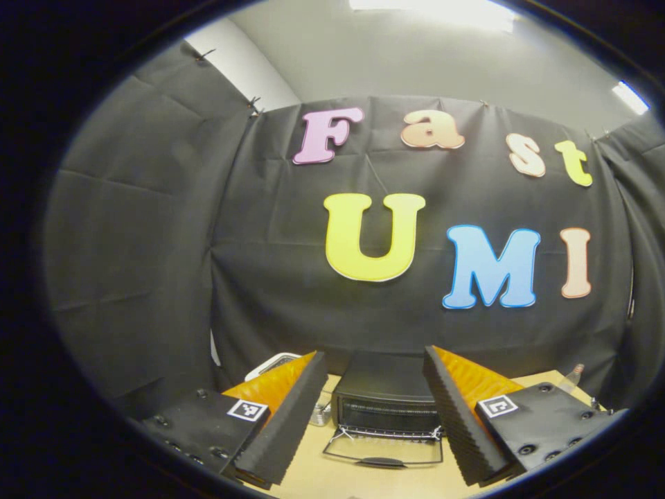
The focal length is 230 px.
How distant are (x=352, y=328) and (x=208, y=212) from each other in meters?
0.795

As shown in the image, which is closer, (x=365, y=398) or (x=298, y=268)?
(x=365, y=398)

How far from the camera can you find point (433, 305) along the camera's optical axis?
64.3cm

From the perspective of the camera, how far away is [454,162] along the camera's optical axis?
66.1 centimetres

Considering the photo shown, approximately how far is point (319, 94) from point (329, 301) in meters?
2.774

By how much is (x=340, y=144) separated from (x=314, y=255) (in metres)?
0.522

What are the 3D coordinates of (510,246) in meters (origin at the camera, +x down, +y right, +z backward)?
(-0.017, 0.589, -0.569)

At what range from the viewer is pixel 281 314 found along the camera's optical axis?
81.8 cm

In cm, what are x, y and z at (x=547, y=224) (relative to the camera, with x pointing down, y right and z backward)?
(-11.5, 78.1, -52.3)

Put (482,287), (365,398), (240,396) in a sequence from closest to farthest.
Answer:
(240,396), (365,398), (482,287)

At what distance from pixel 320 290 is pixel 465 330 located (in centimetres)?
52.9

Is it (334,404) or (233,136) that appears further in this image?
(233,136)

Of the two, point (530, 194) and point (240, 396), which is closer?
point (240, 396)

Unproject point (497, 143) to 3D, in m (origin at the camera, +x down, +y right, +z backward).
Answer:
(-0.501, 0.629, -0.606)

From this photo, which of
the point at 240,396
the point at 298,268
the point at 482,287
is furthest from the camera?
the point at 298,268

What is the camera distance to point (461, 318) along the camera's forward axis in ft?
1.988

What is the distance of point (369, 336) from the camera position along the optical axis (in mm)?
702

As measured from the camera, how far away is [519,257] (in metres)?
0.553

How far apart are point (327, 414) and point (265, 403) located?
542 millimetres

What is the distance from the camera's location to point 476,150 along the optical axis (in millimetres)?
634

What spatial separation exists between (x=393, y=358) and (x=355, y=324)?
0.661 ft

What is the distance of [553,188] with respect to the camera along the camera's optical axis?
0.513 m

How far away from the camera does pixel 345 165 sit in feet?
2.641
